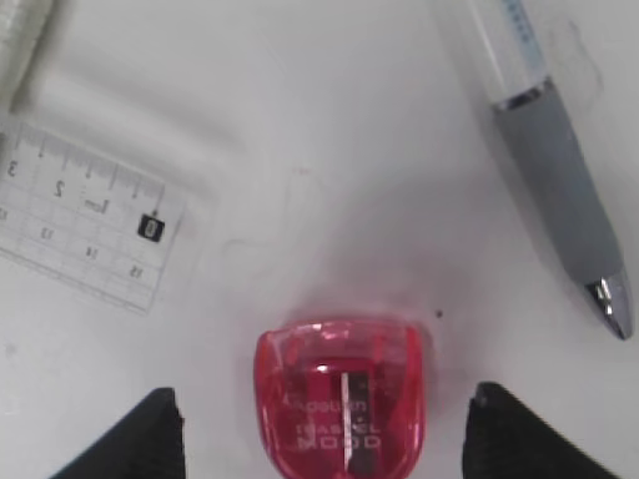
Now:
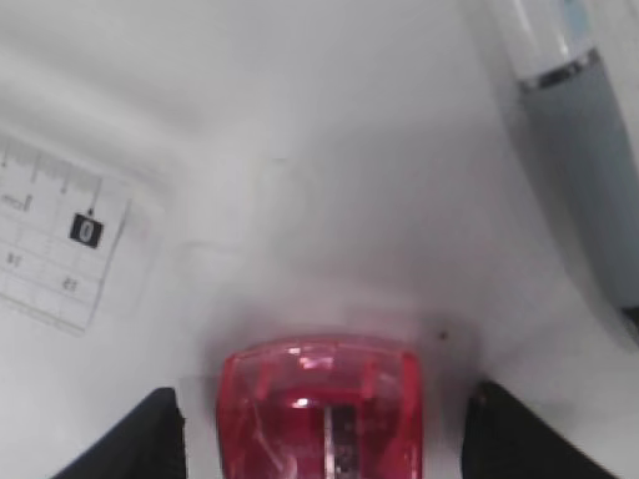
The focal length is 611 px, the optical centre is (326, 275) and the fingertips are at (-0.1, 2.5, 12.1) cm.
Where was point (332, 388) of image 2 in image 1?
[348, 355]
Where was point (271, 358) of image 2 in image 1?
[298, 332]
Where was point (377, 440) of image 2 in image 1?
[386, 398]
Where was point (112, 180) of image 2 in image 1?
[172, 187]
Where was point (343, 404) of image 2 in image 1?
[357, 369]
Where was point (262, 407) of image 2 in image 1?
[291, 372]
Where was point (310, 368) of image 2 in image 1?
[329, 339]
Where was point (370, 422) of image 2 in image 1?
[379, 382]
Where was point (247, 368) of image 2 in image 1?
[278, 341]
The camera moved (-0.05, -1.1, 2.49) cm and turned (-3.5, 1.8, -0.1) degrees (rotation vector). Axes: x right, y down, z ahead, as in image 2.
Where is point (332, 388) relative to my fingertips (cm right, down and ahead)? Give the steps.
In image 1: (348, 355)
Lens distortion: small
With the camera's turn undone = (348, 355) rotated by (3.5, -1.8, 0.1) degrees = (329, 317)
Shift in y = 317 − 388 = -71 px
Pixels from centre = 317 − 275 = 42 px
Depth = (focal length × move down − pixels from centre × move ahead) / shift = (611 × (-1.1) − 42 × 2.49) / (-71) = (-672.1 − 104.58) / (-71) = -776.68 / (-71) = 10.9 cm
Right of the camera = (x − centre x) × depth / focal length = (332 − 326) × 10.9 / 611 = 0.1 cm
Down from the camera = (y − centre y) × depth / focal length = (388 − 275) × 10.9 / 611 = 2.0 cm
Offset = (right, down, depth) − fingertips = (0.1, 2.0, 10.9) − (-0.1, 2.5, 12.1) = (0.2, -0.5, -1.2) cm
If I closed now, would that point be between the fingertips? yes
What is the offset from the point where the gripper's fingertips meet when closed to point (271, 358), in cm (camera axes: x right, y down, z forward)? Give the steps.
In image 1: (298, 332)
Lens distortion: small
With the camera's turn undone = (298, 332) rotated by (3.5, -1.8, 0.1) degrees = (279, 295)
Shift in y = 295 − 358 = -63 px
Pixels from centre = 295 − 275 = 20 px
Depth = (focal length × move down − pixels from centre × move ahead) / shift = (611 × (-1.1) − 20 × 2.49) / (-63) = (-672.1 − 49.8) / (-63) = -721.9 / (-63) = 11.5 cm
Right of the camera = (x − centre x) × depth / focal length = (271 − 326) × 11.5 / 611 = -1.0 cm
Down from the camera = (y − centre y) × depth / focal length = (358 − 275) × 11.5 / 611 = 1.6 cm
Offset = (right, down, depth) − fingertips = (-1.0, 1.6, 11.5) − (-0.1, 2.5, 12.1) = (-0.9, -0.9, -0.6) cm
If I closed now, would that point be between the fingertips? maybe
